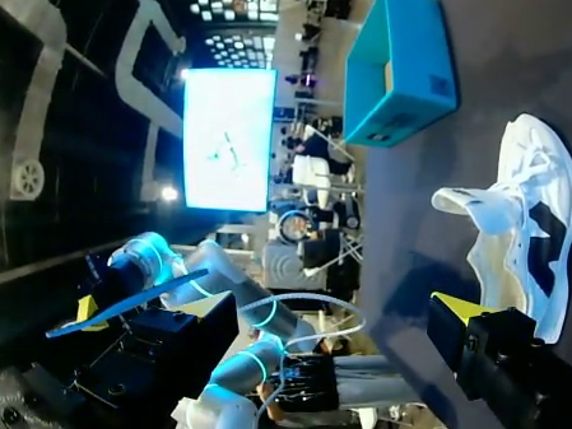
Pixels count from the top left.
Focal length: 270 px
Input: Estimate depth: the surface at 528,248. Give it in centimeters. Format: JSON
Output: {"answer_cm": 17.3}
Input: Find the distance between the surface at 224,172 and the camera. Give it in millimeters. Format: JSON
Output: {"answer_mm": 1880}
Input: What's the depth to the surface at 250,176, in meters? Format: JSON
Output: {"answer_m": 1.901}
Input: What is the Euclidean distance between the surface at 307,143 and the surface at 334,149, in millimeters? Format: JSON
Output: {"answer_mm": 516}
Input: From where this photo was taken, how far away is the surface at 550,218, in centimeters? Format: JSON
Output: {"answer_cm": 16.8}
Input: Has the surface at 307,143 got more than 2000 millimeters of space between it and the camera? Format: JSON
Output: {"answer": true}
